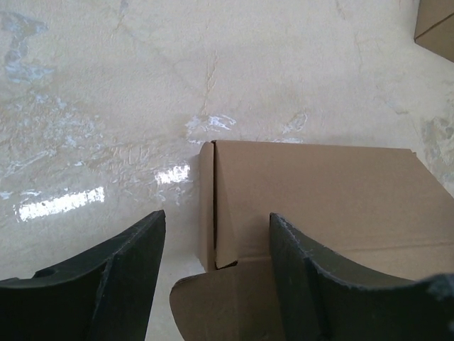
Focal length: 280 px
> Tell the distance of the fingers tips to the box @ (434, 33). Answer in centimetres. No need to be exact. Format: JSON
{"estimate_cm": 33}
